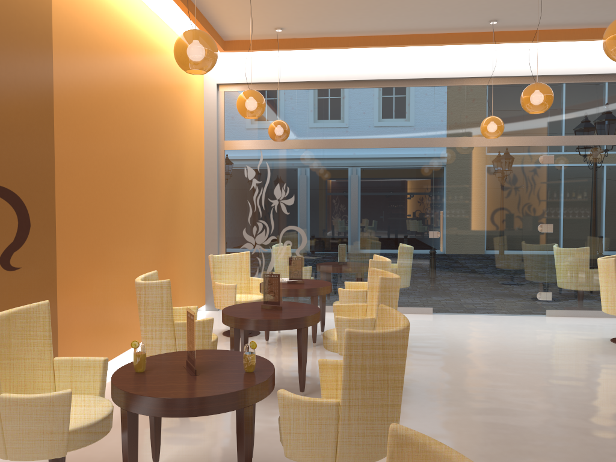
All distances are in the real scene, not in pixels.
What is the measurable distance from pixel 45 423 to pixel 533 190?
7.12 meters

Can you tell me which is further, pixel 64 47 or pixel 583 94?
pixel 583 94

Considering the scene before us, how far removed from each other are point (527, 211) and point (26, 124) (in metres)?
6.60

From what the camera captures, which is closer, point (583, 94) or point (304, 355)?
point (304, 355)

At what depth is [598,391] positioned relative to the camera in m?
4.59

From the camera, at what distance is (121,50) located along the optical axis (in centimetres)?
539

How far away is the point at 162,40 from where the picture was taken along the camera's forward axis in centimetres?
650

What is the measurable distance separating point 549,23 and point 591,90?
1344mm

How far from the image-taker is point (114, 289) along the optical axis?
5.27 m

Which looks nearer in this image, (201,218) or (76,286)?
(76,286)

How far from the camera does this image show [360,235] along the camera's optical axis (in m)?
8.09

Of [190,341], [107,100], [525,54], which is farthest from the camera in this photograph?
[525,54]

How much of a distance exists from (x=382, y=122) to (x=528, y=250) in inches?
113

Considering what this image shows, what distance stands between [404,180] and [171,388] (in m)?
5.98

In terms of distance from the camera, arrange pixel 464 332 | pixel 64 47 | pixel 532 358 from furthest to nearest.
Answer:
pixel 464 332
pixel 532 358
pixel 64 47

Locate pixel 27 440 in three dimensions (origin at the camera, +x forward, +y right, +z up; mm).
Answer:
(2548, -1340, -998)

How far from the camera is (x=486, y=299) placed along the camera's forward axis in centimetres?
794

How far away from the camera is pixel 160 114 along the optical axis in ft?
21.1

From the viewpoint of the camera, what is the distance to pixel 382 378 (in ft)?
8.20

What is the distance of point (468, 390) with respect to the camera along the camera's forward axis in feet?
15.1

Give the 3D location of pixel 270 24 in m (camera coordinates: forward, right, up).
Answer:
(7.02, -0.49, 2.71)

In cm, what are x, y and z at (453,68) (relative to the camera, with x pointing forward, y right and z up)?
(778, 212, 237)

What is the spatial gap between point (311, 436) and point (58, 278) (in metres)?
2.77
